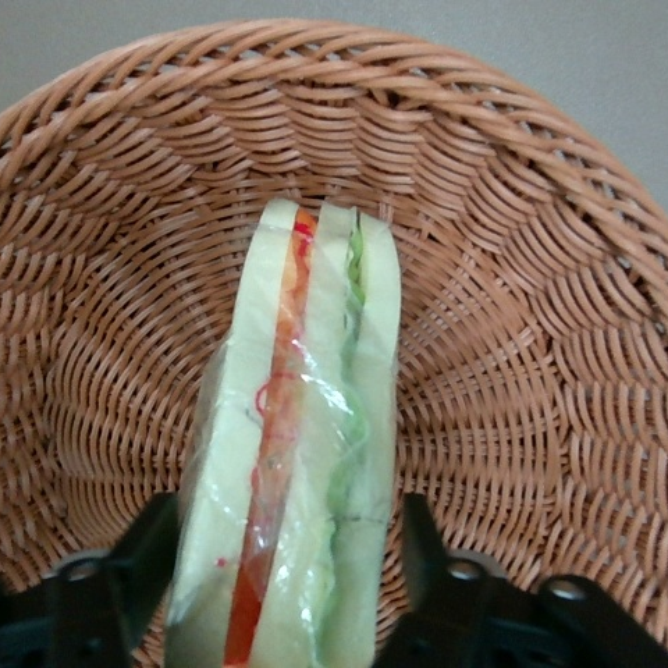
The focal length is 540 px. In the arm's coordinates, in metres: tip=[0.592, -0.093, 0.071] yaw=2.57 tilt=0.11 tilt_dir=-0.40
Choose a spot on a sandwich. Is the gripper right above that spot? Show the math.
Sandwich: pixel (302, 446)
Spot straight below the gripper: (293, 514)
Error right in the picture ≈ 0.007 m
Error up in the picture ≈ 0.030 m
Picture right, in the arm's axes = (cos(yaw), sin(yaw)) = (cos(2.57), sin(2.57)) = (-0.841, 0.541)
Picture up, in the arm's axes = (-sin(yaw), cos(yaw)) = (-0.541, -0.841)
Move = error right × picture right + error up × picture up = 0.007 × (-0.841, 0.541) + 0.030 × (-0.541, -0.841) = (-0.022, -0.021) m
Goal = tip + move = (0.592, -0.093) + (-0.022, -0.021) = (0.570, -0.114) m
Length of the move = √((-0.022)² + (-0.021)²) = 0.030 m
Lined up (within 0.02 m)? 0.030 ≥ 0.02, so no
